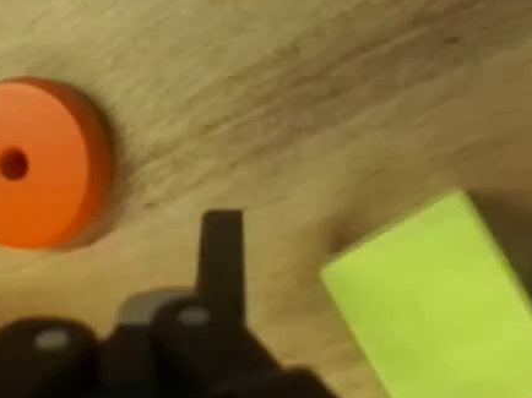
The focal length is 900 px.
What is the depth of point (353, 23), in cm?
17.5
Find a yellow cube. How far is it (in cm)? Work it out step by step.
Position in the image: (443, 319)
Edge pixels: (372, 365), (519, 279)
Apparent size = sqrt((519 - 372)^2 + (365 - 279)^2) = 170 px
Physical size: about 2.9 cm
Distance = focal length * physical size / apparent size = 900 * 2.9 / 170 = 15.4 cm
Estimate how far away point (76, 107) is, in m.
0.189
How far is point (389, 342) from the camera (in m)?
0.156
